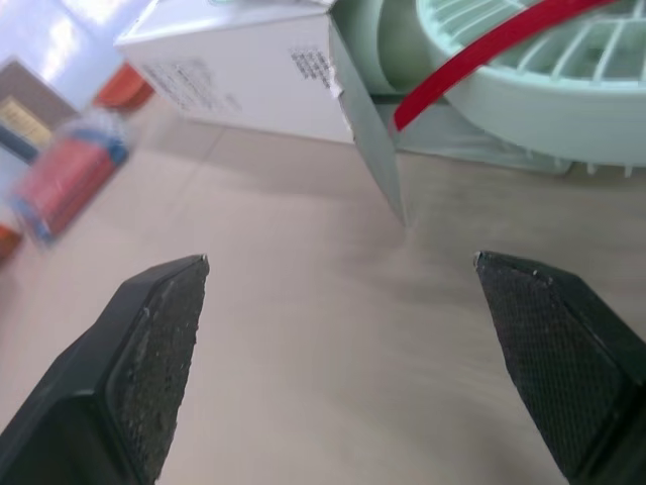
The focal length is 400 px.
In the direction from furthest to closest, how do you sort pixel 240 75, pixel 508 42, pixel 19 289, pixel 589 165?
1. pixel 19 289
2. pixel 240 75
3. pixel 589 165
4. pixel 508 42

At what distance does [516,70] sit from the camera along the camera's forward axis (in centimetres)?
10.5

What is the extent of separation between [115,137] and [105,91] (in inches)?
6.77

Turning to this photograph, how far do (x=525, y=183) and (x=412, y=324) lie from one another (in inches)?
2.92

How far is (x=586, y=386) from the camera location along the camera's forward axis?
6.4 centimetres

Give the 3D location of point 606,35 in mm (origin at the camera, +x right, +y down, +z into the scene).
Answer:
(69, -51, 97)

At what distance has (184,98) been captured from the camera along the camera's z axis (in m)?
0.33

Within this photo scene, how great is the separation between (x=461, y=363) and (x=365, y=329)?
0.04m

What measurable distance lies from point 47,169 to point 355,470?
18.68 inches

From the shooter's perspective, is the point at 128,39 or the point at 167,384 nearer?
the point at 167,384

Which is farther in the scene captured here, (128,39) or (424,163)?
(128,39)

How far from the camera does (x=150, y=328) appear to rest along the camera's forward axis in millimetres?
66

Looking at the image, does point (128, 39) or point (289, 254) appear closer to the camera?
point (289, 254)

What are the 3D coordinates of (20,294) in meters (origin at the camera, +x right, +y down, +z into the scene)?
(-0.283, 0.047, 0.368)

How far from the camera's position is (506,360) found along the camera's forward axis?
0.09 meters

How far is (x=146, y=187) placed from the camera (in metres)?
0.35

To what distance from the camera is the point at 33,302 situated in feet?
1.13

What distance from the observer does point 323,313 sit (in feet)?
0.58

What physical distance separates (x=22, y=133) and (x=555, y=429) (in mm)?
556

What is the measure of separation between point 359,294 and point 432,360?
45 mm

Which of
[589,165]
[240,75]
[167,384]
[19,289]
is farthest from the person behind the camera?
[19,289]

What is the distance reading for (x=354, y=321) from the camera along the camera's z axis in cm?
16.7

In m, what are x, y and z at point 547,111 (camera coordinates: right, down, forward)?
(0.060, -0.036, 0.106)
